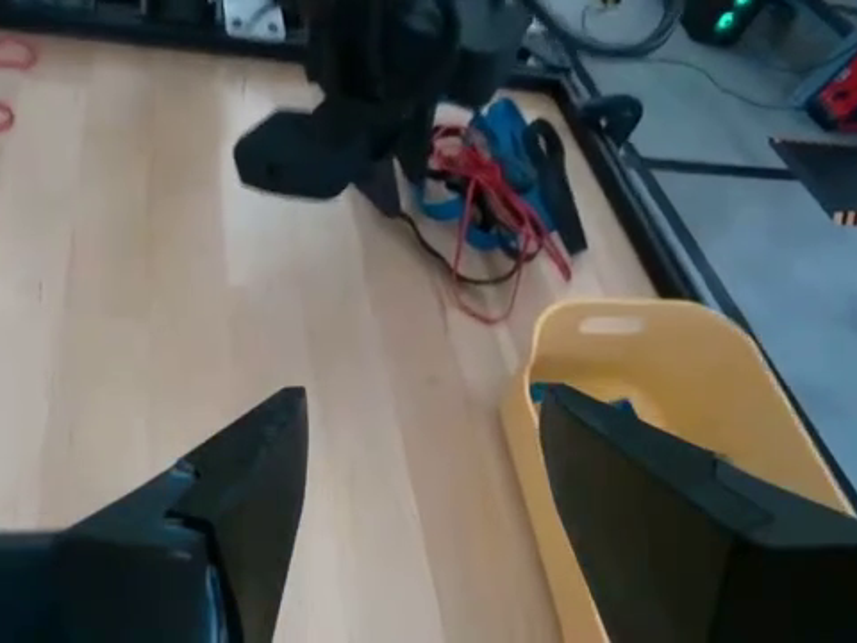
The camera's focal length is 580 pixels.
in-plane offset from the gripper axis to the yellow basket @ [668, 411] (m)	right 0.19; down 0.13
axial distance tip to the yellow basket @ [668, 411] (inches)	9
